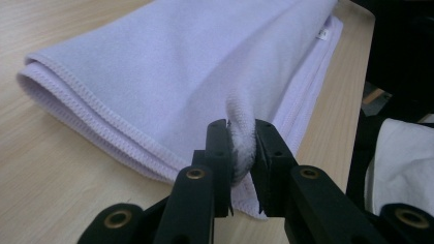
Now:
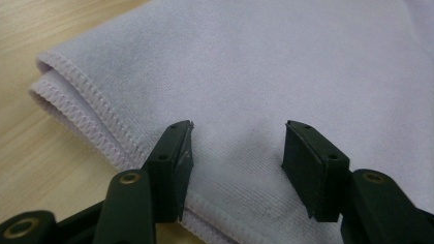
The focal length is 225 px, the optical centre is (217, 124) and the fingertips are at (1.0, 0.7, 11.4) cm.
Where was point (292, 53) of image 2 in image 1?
[220, 56]
